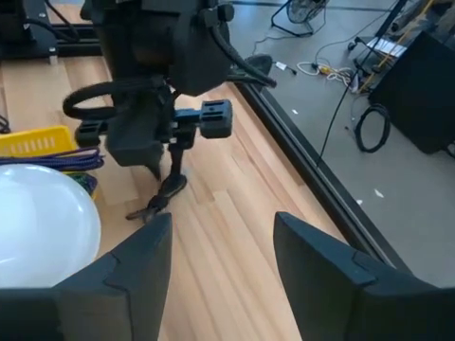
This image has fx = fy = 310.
### Fingertips to the yellow basket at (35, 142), what's the distance? No need to be exact.
The distance from the fingertips to the yellow basket is 32 centimeters.

